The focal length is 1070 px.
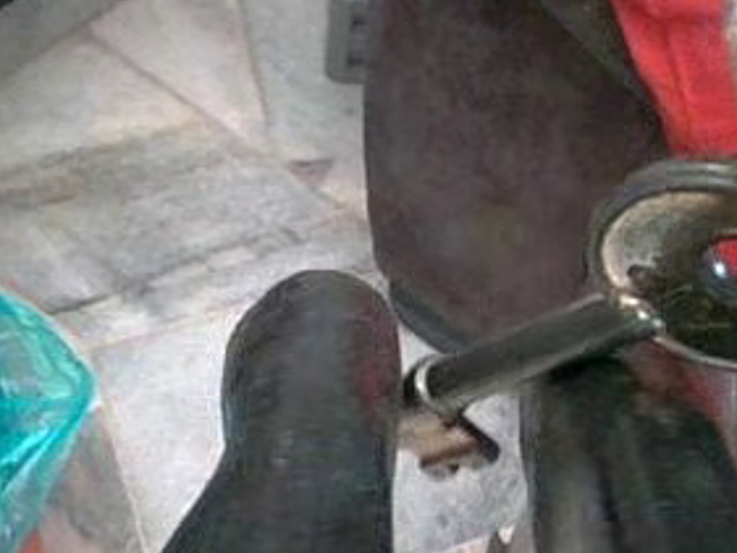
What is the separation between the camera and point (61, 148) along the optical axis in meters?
1.040

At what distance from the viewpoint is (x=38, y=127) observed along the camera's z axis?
105.2 centimetres

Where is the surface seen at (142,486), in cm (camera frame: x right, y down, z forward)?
(-18.5, 17.4, 85.6)

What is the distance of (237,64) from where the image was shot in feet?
3.703

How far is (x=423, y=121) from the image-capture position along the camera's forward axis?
2.398 feet

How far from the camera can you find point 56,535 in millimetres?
826

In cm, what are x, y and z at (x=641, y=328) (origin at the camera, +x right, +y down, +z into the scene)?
(2.2, 0.4, 8.4)

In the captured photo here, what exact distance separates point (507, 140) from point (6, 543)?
0.387 meters

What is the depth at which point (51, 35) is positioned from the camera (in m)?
1.123

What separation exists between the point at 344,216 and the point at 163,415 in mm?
270

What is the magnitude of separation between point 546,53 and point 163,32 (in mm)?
640

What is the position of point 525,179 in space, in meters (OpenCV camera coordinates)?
(0.103, -0.063, 0.692)

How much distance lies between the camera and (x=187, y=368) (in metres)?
0.920

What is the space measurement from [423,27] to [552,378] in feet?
1.998

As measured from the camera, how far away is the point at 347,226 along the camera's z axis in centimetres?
102.4

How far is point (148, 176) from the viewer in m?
1.031

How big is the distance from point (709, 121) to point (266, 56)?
2.376 feet

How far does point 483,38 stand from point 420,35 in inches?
2.21
